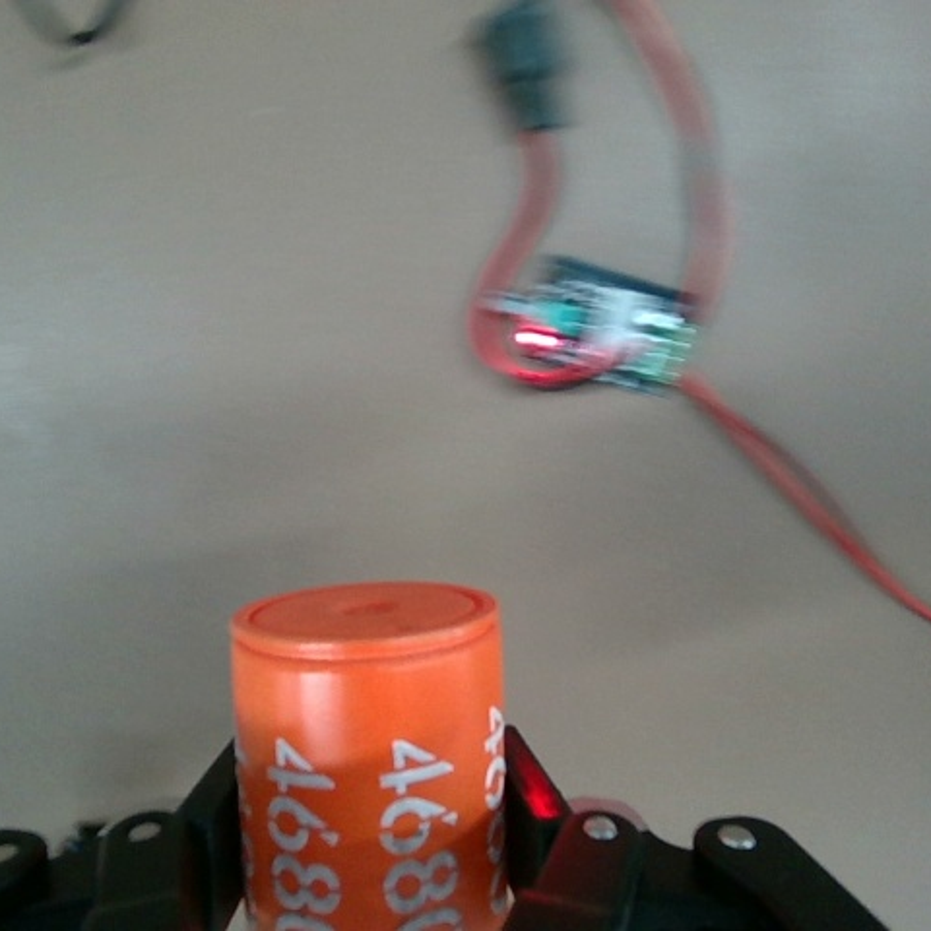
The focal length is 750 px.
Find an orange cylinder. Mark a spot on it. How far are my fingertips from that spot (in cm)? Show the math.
Where the fingertips would meet: pixel (383, 758), depth ≈ 16.4 cm
Orange cylinder: pixel (367, 687), depth ≈ 10.9 cm
Forward = object depth - fingertip depth = 10.9 - 16.4 = -5.5 cm
Right of the fingertips ≈ 0.1 cm
Down from the fingertips ≈ -3.1 cm
Total distance = √(forward² + right² + down²) = √((-5.5)² + 0.1² + (-3.1)²) = 6.3 cm
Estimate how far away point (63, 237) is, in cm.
24.6
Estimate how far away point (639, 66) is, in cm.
23.6
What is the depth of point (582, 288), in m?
0.243
